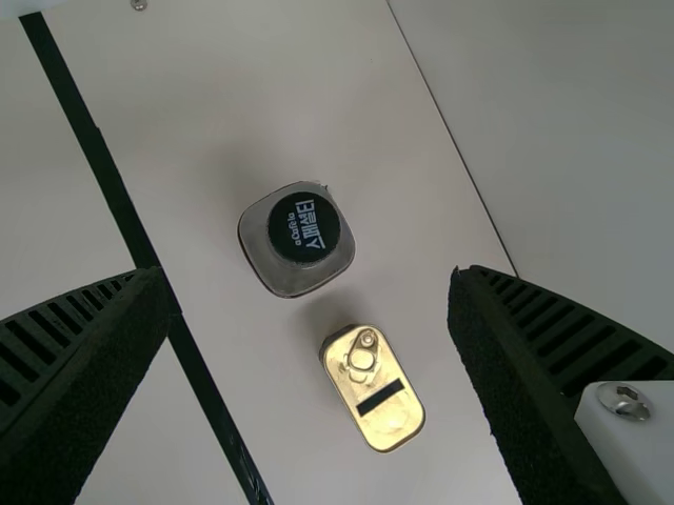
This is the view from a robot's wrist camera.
Question: Given 0.2 m, is the spot at (x=506, y=169) nearer the camera than that?
Answer: no

Question: Guess how far the spot at (x=630, y=64) is from the lens. I need it in m. Round it. Number only.
Answer: 0.23

Question: What's the depth of the spot at (x=159, y=104) in this frame? I need it in m. Round it. Number only.
Answer: 0.37

Question: Work out how far the spot at (x=56, y=152) is from the camera's viewpoint. I need it in m. Round it. Number only.
Answer: 0.35

Question: How much distance separates the camera from the spot at (x=159, y=227)? I need it in m. Round it. Number only.
Answer: 0.36

